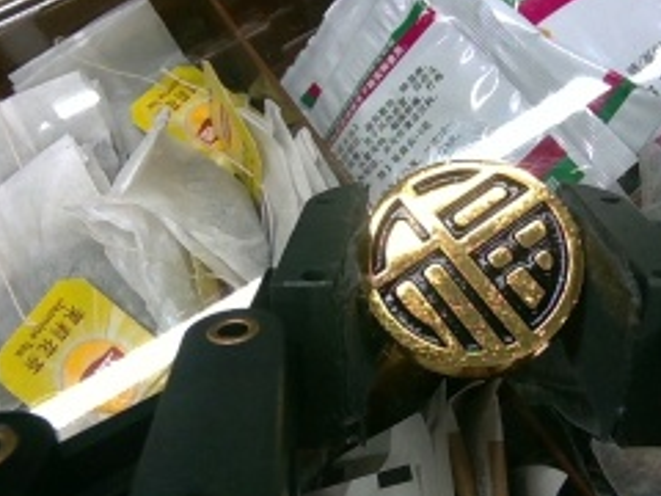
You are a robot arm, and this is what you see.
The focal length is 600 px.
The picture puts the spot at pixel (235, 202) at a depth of 14.1 centimeters.
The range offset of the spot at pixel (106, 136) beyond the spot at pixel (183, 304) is 3.2 centimeters.
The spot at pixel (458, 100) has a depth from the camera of 14.6 centimeters.
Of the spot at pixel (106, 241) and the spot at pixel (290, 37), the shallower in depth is the spot at pixel (106, 241).
